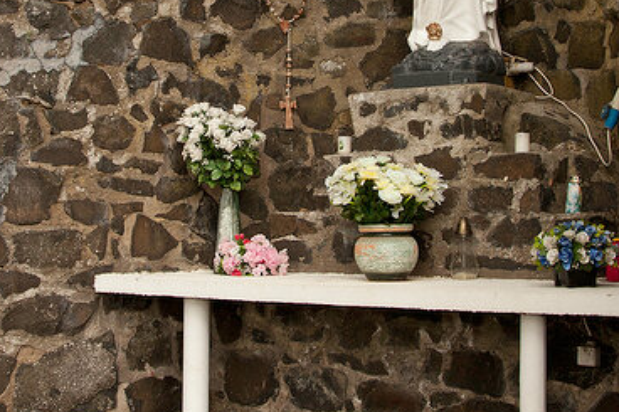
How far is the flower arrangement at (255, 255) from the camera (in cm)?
657.0
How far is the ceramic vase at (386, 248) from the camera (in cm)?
595.3
